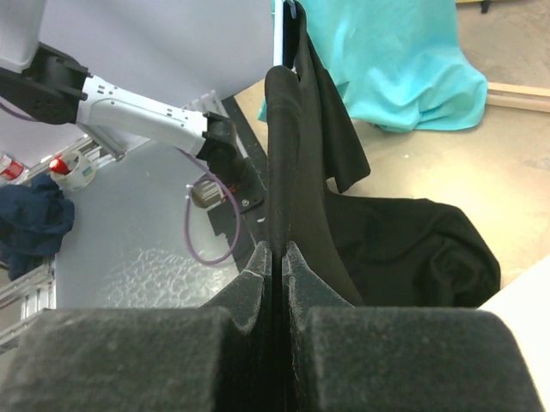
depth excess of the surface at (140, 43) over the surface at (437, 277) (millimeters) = 267
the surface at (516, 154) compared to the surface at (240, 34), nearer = surface at (516, 154)
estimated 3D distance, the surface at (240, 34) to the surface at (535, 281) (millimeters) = 759
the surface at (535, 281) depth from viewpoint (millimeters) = 301
